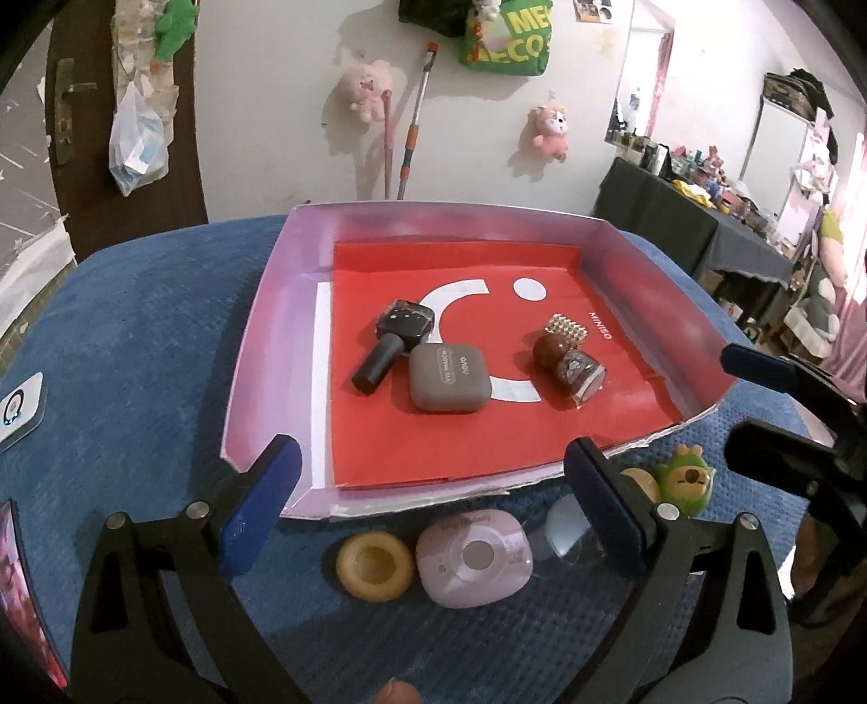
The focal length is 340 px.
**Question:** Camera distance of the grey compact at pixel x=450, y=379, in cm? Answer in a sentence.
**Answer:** Along the camera's viewing axis, the grey compact at pixel x=450, y=379 is 19.6 centimeters out.

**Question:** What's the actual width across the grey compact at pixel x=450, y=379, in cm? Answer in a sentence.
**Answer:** To fit around the grey compact at pixel x=450, y=379, the fingers should spread 4.8 centimeters.

